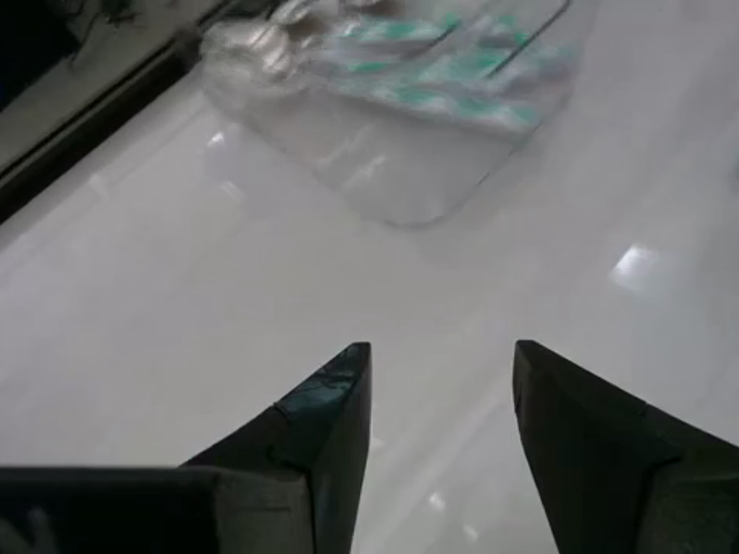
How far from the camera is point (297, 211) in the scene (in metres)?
0.282

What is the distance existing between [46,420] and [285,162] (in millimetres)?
186

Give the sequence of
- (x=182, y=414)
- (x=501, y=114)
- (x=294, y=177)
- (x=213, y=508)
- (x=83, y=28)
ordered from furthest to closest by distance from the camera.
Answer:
(x=83, y=28), (x=294, y=177), (x=501, y=114), (x=182, y=414), (x=213, y=508)

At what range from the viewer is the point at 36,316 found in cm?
28.8

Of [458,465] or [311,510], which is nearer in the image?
[311,510]

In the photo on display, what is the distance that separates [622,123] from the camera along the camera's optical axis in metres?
0.261

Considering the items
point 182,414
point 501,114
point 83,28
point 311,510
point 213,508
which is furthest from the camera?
point 83,28

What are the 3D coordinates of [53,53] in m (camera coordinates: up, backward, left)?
(0.898, -2.038, 1.267)

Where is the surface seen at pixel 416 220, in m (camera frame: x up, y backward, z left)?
(0.029, -0.260, -0.025)

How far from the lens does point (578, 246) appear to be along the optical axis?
0.764 feet

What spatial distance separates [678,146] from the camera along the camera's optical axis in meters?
0.247

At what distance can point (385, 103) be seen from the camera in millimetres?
292

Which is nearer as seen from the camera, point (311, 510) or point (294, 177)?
point (311, 510)

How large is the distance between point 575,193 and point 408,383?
0.128m

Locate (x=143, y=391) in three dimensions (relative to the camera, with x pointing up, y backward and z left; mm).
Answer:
(-56, -247, 110)

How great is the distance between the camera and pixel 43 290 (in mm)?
296

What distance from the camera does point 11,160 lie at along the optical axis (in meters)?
0.343

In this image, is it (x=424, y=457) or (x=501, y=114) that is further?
(x=501, y=114)

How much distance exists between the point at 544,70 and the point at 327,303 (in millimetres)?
183

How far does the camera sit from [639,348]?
204mm

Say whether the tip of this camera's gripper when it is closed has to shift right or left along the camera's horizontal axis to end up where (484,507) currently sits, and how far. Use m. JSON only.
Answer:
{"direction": "right", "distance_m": 0.030}

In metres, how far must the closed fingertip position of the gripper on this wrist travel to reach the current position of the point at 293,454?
0.054

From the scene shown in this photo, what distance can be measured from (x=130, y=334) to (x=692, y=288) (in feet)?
0.896

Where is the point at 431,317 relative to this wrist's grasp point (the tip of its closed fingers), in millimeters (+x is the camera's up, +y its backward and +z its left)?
(1, -123, -15)

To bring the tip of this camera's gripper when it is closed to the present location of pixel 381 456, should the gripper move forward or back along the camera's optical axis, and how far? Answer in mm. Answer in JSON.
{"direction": "forward", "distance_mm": 98}

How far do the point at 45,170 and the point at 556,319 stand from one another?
1.116ft

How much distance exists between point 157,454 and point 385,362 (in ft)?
0.369
